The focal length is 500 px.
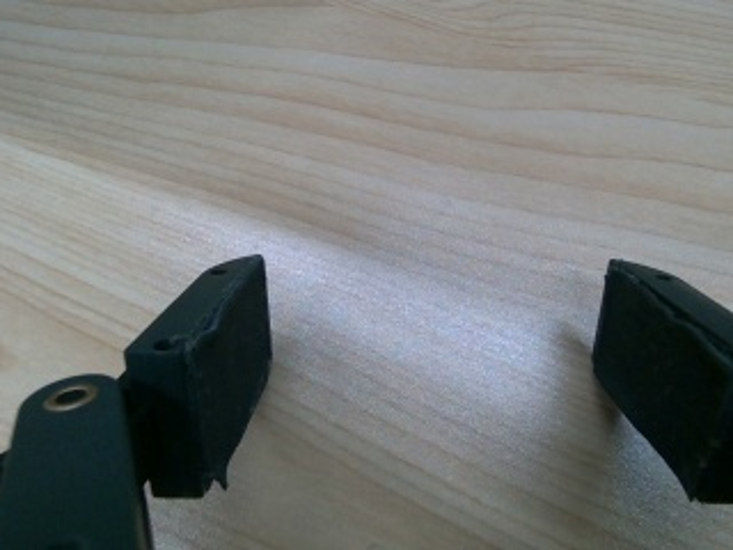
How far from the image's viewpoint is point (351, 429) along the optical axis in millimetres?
98

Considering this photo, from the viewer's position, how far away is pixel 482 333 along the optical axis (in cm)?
10.7

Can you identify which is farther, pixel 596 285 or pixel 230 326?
pixel 596 285

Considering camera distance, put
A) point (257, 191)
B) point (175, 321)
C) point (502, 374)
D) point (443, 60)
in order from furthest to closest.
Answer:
1. point (443, 60)
2. point (257, 191)
3. point (502, 374)
4. point (175, 321)

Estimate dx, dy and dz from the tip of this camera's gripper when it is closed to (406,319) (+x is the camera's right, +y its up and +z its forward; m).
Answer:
(-0.006, -0.003, -0.003)

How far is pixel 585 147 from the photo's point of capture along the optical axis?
0.130m

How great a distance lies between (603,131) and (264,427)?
0.376 ft

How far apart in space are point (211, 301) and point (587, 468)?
7.5cm

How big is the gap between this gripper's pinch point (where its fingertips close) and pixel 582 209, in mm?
46

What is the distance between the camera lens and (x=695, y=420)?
0.064m

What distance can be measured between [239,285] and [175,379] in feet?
0.069

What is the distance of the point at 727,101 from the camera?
0.447 feet

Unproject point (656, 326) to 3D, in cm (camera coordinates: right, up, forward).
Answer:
(4.4, -0.8, 7.2)

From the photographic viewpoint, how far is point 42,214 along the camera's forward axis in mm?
126

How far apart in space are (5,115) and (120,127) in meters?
0.033

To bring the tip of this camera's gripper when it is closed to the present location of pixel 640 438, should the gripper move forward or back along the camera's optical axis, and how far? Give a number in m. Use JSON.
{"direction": "back", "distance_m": 0.017}

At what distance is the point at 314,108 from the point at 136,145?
4.9 centimetres

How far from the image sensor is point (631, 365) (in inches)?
3.08

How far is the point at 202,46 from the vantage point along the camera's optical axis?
154mm

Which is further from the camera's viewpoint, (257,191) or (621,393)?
(257,191)

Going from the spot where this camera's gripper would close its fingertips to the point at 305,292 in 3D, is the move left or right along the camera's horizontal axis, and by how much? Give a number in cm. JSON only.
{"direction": "left", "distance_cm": 2.8}

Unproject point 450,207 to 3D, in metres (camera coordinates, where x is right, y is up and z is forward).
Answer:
(0.021, 0.017, 0.123)

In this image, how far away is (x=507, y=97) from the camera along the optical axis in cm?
14.0

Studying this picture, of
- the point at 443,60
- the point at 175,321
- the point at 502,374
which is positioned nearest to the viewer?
the point at 175,321

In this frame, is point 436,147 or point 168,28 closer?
point 436,147

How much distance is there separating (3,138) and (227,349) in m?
0.112

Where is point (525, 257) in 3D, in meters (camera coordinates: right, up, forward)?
(0.037, 0.004, 0.115)
